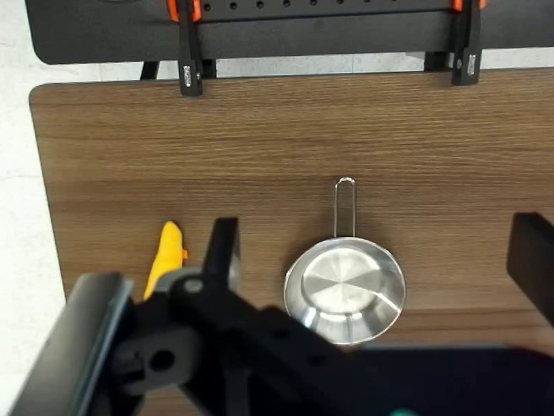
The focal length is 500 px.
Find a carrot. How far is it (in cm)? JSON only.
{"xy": [166, 258], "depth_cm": 52.3}
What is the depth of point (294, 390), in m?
0.08
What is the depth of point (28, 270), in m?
1.42
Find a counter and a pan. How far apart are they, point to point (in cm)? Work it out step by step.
Counter: at (434, 149), depth ≈ 53.0 cm
Pan: at (344, 286), depth ≈ 57.2 cm
Offset across the image ≈ 18.0 cm
Depth offset = 57.2 - 53.0 = 4.2 cm
Straight-line distance = √(offset across the image² + depth offset²) = √(18.0² + 4.2²) = 18.5 cm
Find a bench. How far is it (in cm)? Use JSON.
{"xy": [331, 37], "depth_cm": 49.2}
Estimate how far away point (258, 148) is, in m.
0.53
